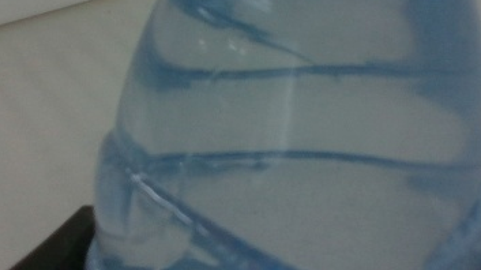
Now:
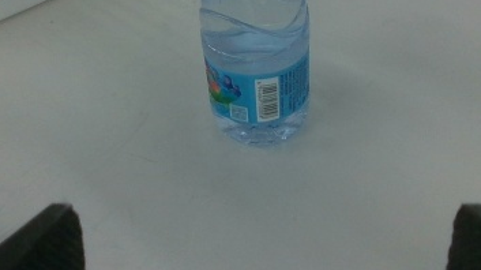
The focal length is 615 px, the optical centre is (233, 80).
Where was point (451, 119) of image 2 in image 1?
out of view
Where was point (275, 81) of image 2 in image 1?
out of view
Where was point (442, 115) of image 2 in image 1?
out of view
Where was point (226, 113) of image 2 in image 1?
out of view
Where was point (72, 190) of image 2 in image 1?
out of view
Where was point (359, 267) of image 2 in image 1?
out of view
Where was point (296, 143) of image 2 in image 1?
out of view
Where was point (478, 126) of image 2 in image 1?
out of view
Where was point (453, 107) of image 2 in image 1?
out of view
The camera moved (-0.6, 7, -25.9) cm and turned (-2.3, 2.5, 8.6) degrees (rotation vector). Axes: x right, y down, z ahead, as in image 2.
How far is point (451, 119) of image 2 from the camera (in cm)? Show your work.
In image 1: out of view, so can't triangulate
Estimated depth ~ 41.2 cm
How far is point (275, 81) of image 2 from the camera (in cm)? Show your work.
In image 1: out of view, so can't triangulate
Estimated depth ~ 34.8 cm
